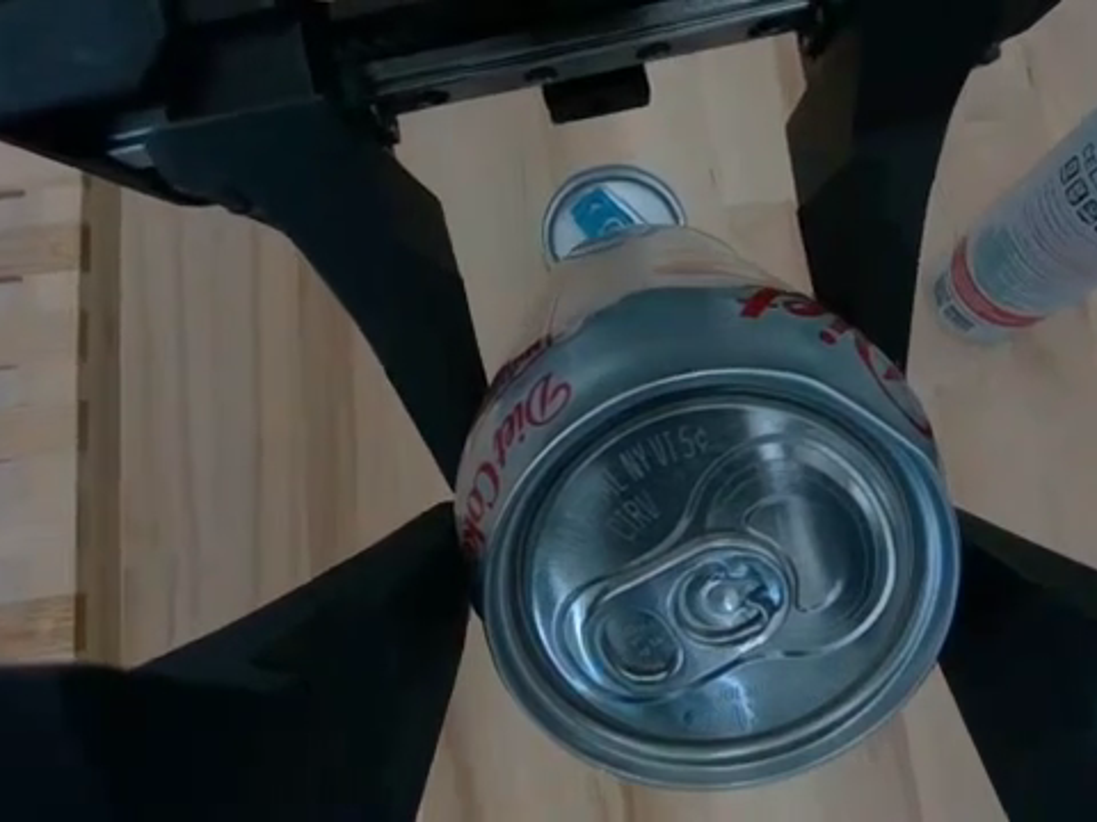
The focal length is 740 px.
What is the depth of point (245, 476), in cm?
36.9
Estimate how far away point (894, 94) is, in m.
0.114
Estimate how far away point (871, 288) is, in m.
0.124
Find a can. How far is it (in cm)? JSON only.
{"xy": [709, 528], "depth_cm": 8.0}
